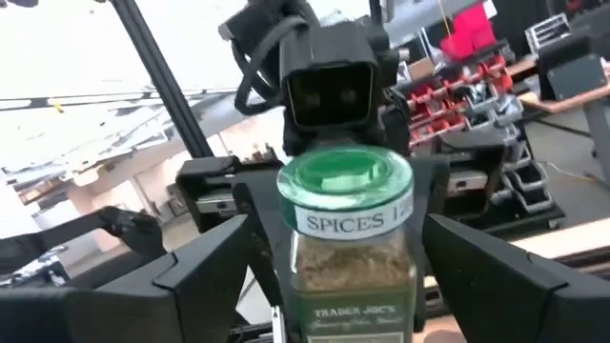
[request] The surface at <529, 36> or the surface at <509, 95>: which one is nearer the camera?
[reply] Going with the surface at <509, 95>.
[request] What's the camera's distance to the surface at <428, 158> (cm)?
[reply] Estimated at 16cm.
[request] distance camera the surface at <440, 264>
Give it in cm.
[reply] It's 9cm away.
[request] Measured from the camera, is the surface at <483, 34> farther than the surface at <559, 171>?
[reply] no
